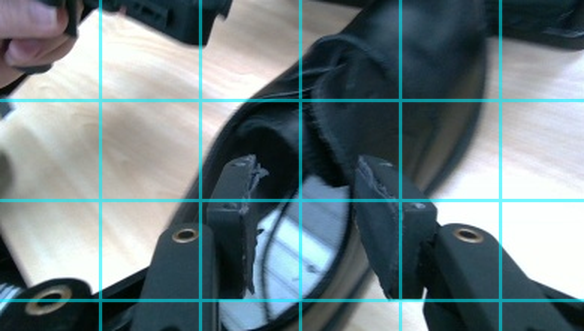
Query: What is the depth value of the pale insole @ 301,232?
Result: 0.205m
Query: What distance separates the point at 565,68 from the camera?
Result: 0.209m
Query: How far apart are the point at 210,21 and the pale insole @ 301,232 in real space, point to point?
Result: 0.131m
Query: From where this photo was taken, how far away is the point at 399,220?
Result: 0.073m
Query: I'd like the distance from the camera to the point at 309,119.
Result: 0.132m
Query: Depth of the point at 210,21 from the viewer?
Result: 0.160m
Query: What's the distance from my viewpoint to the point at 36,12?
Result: 0.141m
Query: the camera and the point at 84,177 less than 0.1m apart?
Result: No
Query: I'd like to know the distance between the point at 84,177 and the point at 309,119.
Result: 0.270m
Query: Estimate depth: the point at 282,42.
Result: 0.298m
